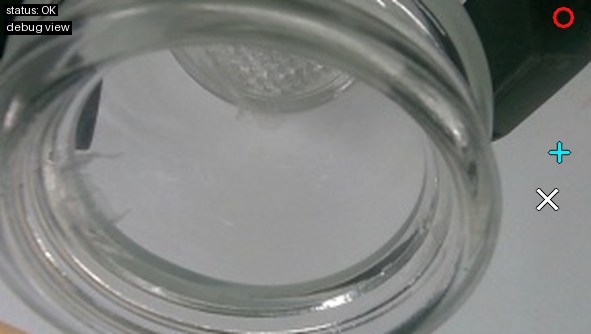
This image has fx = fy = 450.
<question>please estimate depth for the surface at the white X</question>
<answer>18.2 cm, roughly.</answer>
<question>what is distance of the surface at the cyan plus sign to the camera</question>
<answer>The surface at the cyan plus sign sits about 16.8 cm away.</answer>
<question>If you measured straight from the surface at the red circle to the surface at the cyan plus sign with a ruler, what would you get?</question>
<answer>They're about 12.3 cm apart.</answer>
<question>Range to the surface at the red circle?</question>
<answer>Estimated at 6.3 cm.</answer>
